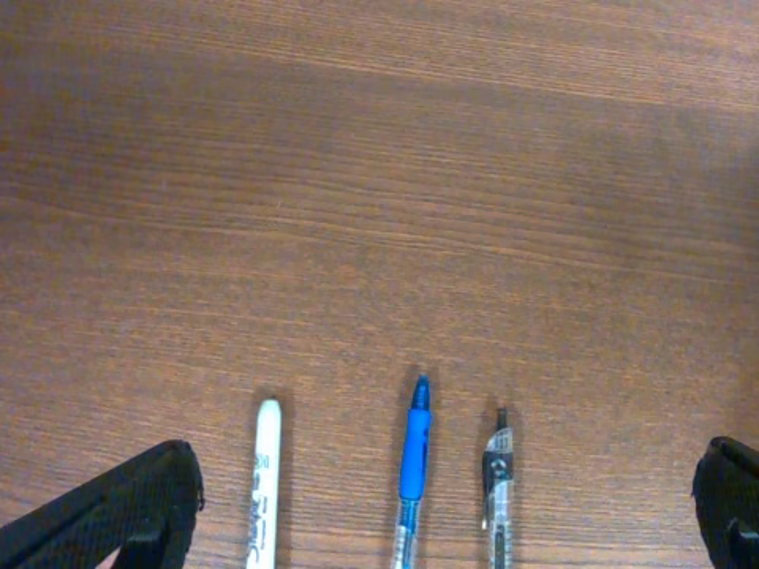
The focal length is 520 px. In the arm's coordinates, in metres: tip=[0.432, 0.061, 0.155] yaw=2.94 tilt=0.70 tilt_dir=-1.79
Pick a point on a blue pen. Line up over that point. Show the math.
Blue pen: pixel (418, 418)
Where the gripper would land: (447, 435)
Offset right in the picture ≈ -0.014 m
Offset up in the picture ≈ 0.008 m
Picture right, in the arm's axes = (cos(yaw), sin(yaw)) = (cos(2.94), sin(2.94)) = (-0.980, 0.200)
Picture up, in the arm's axes = (-sin(yaw), cos(yaw)) = (-0.200, -0.980)
Move = offset right · picture right + offset up · picture up = -0.014 · (-0.980, 0.200) + 0.008 · (-0.200, -0.980) = (0.012, -0.011) m
Target = tip + move = (0.432, 0.061) + (0.012, -0.011) = (0.444, 0.050) m
Distance to move = √(0.012² + (-0.011)²) = 0.016 m
Lined up before moving (within 0.02 m)? 0.016 < 0.02, so yes
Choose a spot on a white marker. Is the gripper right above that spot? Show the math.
White marker: pixel (271, 419)
Where the gripper would land: (447, 435)
Offset right in the picture ≈ -0.084 m
Offset up in the picture ≈ 0.007 m
Picture right, in the arm's axes = (cos(yaw), sin(yaw)) = (cos(2.94), sin(2.94)) = (-0.980, 0.200)
Picture up, in the arm's axes = (-sin(yaw), cos(yaw)) = (-0.200, -0.980)
Move = offset right · picture right + offset up · picture up = -0.084 · (-0.980, 0.200) + 0.007 · (-0.200, -0.980) = (0.081, -0.024) m
Target = tip + move = (0.432, 0.061) + (0.081, -0.024) = (0.513, 0.037) m
Distance to move = √(0.081² + (-0.024)²) = 0.084 m
Lined up (within 0.02 m)? 0.084 ≥ 0.02, so no
